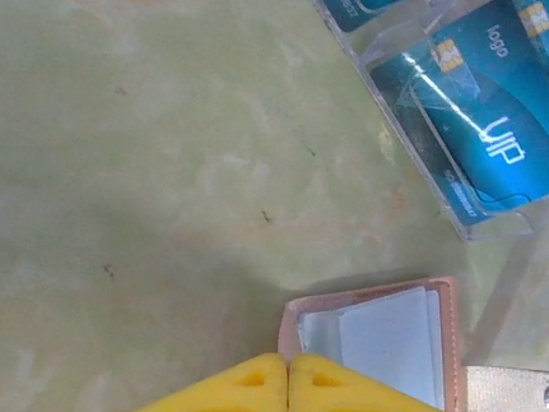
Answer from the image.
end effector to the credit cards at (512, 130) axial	12 cm
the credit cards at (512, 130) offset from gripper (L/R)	Right: 9 cm
